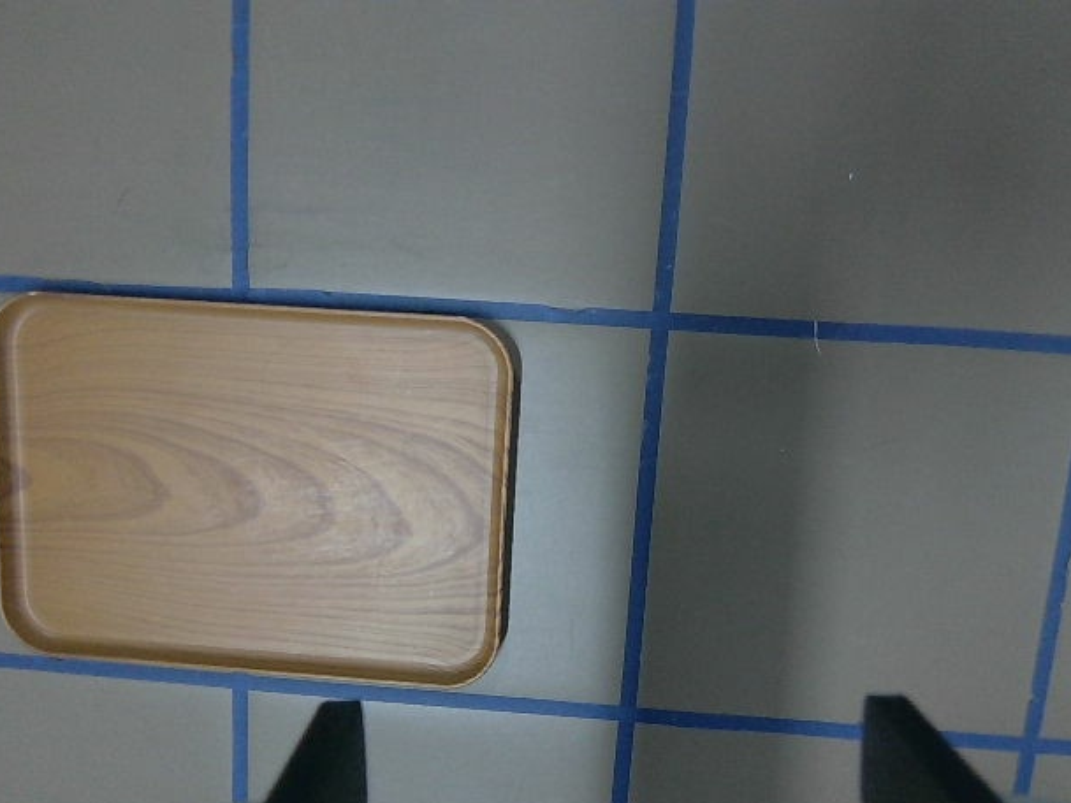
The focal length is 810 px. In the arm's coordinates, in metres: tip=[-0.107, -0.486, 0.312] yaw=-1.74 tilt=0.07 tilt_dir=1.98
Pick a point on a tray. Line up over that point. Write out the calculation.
Tray: pixel (252, 487)
Spot straight below the gripper: (600, 442)
Error right in the image ≈ -0.209 m
Error up in the image ≈ -0.028 m
Image right, in the arm's axes = (cos(yaw), sin(yaw)) = (cos(-1.74), sin(-1.74)) = (-0.168, -0.986)
Image up, in the arm's axes = (-sin(yaw), cos(yaw)) = (0.986, -0.168)
Move = error right × image right + error up × image up = -0.209 × (-0.168, -0.986) + (-0.028) × (0.986, -0.168) = (0.008, 0.211) m
Target = tip + move = (-0.107, -0.486) + (0.008, 0.211) = (-0.099, -0.275) m
Distance to move = √(0.008² + 0.211²) = 0.211 m
Lined up to begin with (within 0.02 m)? 0.211 ≥ 0.02, so no
